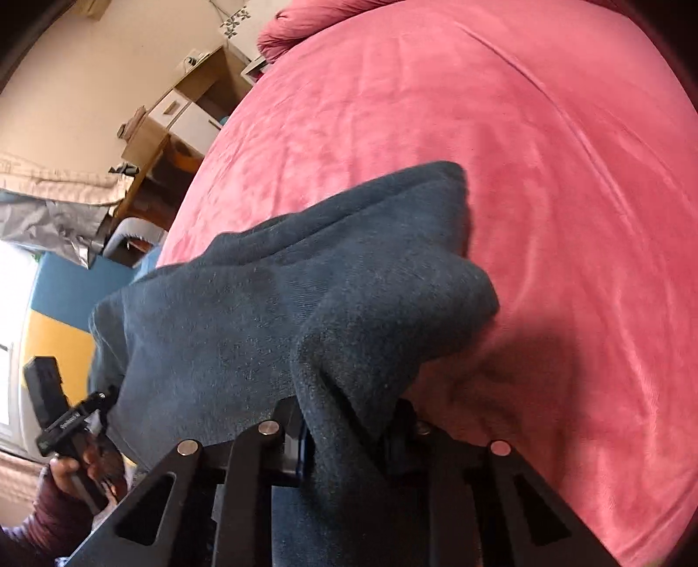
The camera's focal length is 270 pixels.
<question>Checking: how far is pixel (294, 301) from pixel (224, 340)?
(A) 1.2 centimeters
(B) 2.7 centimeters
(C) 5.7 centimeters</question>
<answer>C</answer>
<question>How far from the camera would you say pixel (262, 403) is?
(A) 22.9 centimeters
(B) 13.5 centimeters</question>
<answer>B</answer>
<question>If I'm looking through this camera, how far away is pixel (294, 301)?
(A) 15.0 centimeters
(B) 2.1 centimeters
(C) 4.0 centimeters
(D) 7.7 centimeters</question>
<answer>A</answer>
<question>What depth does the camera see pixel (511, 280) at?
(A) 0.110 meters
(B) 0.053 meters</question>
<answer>A</answer>
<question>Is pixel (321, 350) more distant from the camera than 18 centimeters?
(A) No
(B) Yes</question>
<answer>A</answer>
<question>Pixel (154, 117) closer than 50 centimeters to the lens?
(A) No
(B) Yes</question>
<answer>A</answer>
